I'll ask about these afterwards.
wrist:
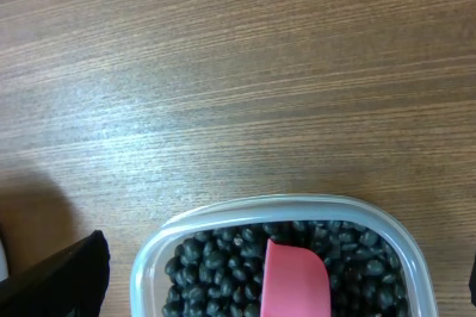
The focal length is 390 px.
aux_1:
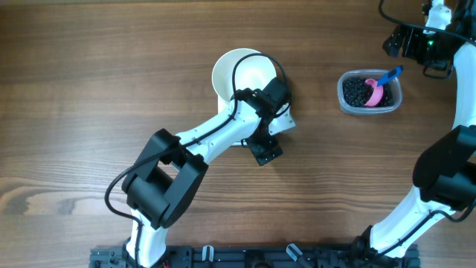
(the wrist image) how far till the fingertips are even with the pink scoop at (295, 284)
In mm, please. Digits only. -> 69
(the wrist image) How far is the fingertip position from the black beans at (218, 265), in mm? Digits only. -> 135
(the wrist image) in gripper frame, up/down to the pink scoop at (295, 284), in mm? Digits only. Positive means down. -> 86
